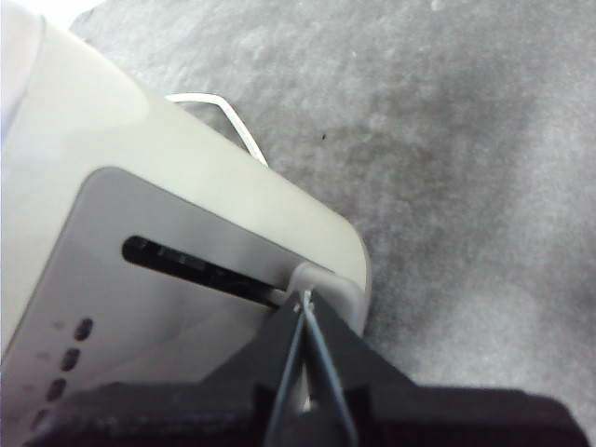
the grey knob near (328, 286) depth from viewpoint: 15.5 cm
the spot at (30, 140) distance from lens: 8.7 cm
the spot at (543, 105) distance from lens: 19.6 cm
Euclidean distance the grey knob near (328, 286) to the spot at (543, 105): 13.5 cm
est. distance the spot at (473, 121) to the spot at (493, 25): 5.9 cm
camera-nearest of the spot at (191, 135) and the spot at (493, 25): the spot at (191, 135)
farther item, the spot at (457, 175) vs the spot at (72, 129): the spot at (457, 175)
